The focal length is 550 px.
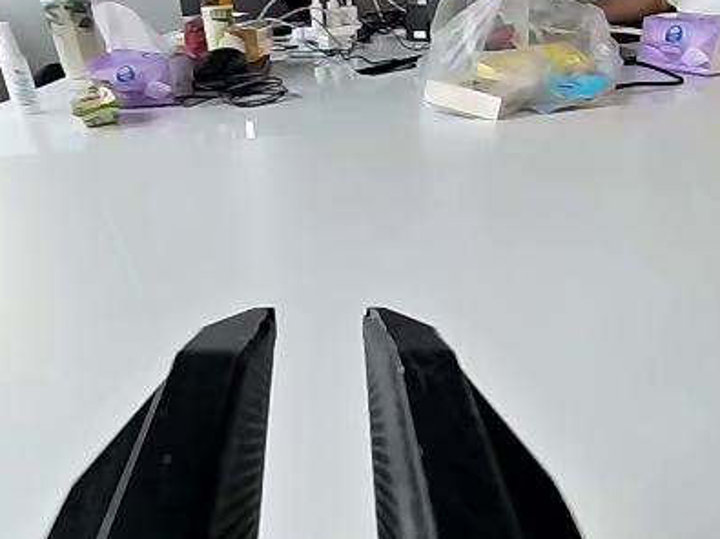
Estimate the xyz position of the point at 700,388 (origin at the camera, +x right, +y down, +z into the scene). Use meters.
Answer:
(0.124, 0.044, 0.205)

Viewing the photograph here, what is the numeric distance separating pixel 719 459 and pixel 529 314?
0.308ft

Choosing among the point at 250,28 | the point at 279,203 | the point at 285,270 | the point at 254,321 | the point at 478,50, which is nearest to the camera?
the point at 254,321

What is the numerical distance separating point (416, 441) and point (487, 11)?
55.1 cm

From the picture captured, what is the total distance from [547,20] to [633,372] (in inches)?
21.86

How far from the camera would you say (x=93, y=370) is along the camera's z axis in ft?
0.75

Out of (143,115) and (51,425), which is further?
(143,115)

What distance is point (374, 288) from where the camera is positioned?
0.916 ft

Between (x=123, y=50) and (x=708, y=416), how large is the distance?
79.7cm

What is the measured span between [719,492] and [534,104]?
0.51 m

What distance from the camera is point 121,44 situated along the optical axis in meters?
0.76

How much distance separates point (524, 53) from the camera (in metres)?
0.61

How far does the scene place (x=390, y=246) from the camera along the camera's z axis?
32.2 cm

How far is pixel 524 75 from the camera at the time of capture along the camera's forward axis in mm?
597

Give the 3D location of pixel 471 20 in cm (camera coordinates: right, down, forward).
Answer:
(10.5, -23.6, 54.5)

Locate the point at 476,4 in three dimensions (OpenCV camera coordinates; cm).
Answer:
(10.9, -24.9, 54.1)

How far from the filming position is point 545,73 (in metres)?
0.61

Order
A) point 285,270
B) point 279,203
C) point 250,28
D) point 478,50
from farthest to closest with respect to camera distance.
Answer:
point 250,28, point 478,50, point 279,203, point 285,270

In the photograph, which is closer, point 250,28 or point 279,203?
point 279,203

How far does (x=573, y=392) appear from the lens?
20.5 centimetres

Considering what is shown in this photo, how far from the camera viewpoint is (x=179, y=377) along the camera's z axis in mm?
70

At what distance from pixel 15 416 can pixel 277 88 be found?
2.232 ft

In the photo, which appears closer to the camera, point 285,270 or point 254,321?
point 254,321
